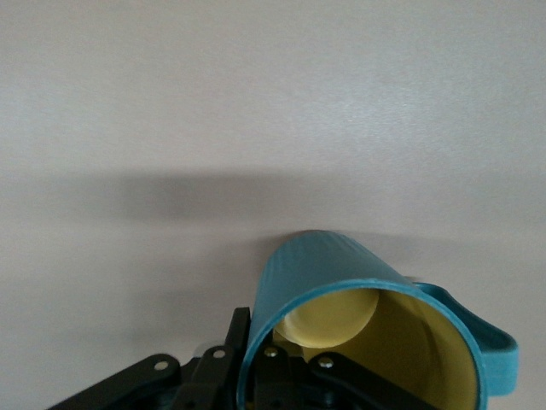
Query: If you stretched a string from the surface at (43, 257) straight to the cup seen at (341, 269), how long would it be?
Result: approximately 19.8 centimeters
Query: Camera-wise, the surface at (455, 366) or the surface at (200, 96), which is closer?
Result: the surface at (455, 366)
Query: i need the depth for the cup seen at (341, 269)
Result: approximately 12.0 centimeters
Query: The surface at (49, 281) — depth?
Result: approximately 21.5 centimeters
